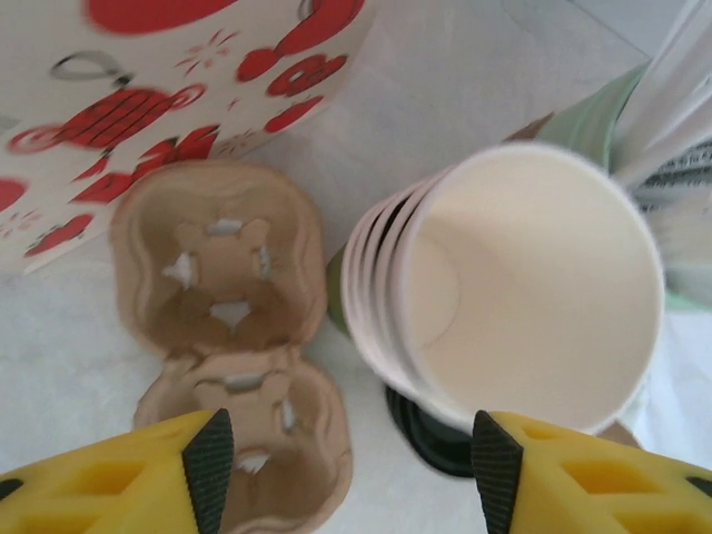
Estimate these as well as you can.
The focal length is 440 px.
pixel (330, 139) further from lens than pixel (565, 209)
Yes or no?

yes

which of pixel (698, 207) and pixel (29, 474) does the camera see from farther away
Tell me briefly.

Pixel (698, 207) is the more distant one.

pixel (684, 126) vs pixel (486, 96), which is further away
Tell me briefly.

Pixel (486, 96).

